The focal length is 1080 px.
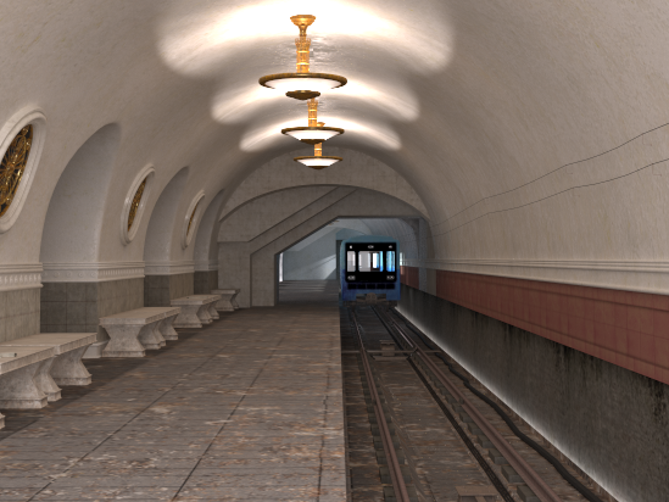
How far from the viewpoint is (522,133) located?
1207cm

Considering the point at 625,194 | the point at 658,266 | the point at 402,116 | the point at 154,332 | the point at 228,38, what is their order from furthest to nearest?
the point at 402,116 > the point at 154,332 > the point at 228,38 > the point at 625,194 > the point at 658,266

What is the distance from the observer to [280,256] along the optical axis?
61330 mm

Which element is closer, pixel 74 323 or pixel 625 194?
pixel 625 194

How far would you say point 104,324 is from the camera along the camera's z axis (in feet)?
46.2

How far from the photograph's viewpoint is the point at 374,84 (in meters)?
16.2

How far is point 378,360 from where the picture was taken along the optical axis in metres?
25.6

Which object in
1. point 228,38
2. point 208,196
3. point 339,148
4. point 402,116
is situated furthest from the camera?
point 339,148

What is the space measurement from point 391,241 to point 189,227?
18676 millimetres

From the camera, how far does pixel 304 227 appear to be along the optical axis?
29.0m

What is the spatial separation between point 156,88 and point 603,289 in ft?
19.3

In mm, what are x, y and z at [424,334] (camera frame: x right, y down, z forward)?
(2622, 2410, 31612)

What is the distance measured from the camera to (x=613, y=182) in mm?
9307

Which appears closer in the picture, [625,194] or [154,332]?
[625,194]

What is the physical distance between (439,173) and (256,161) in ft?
19.9

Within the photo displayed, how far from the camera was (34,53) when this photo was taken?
884cm

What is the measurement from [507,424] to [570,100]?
254 inches

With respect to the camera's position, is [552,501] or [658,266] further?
[552,501]

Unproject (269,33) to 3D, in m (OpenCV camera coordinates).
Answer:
(-0.78, -2.62, 12.88)

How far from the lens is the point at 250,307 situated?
2813 centimetres

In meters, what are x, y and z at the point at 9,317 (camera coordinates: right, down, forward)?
(-3.06, 0.62, 10.26)

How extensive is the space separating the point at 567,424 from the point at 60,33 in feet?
23.2

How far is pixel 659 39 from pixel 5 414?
5867 mm
